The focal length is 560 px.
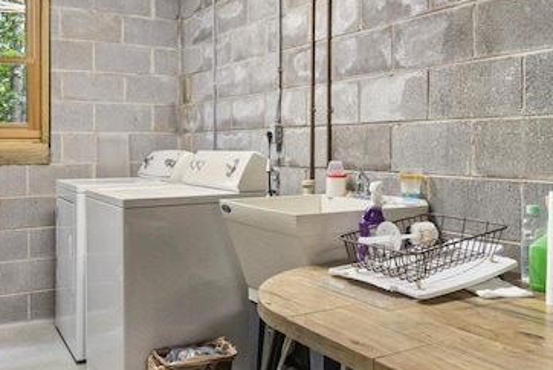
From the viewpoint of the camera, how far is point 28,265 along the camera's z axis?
3.63m

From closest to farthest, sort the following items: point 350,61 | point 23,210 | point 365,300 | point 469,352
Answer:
1. point 469,352
2. point 365,300
3. point 350,61
4. point 23,210

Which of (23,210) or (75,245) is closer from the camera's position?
(75,245)

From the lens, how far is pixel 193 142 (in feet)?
12.7

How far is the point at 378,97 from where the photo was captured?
2315mm

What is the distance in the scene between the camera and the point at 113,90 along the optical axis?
150 inches

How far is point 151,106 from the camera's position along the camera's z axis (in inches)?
156

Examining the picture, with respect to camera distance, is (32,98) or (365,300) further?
(32,98)

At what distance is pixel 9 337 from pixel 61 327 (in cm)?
32

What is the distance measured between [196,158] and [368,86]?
1117mm

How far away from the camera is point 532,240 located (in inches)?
59.3

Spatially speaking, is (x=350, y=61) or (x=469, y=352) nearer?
(x=469, y=352)

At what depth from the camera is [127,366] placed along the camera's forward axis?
2312 millimetres

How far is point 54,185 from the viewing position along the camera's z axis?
12.0 feet

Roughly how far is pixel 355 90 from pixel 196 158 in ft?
3.39

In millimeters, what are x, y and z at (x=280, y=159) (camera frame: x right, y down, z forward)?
(21, -135, 2954)

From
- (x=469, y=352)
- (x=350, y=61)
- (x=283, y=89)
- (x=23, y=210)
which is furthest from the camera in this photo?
(x=23, y=210)

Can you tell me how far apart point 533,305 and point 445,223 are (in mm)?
755

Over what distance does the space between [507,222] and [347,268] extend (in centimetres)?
59

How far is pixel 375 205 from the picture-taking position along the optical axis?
5.98 ft

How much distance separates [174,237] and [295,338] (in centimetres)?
129

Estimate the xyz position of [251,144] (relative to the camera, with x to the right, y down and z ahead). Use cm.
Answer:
(-14, -23, 321)

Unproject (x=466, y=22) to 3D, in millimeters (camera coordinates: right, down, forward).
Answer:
(659, -564, 1906)
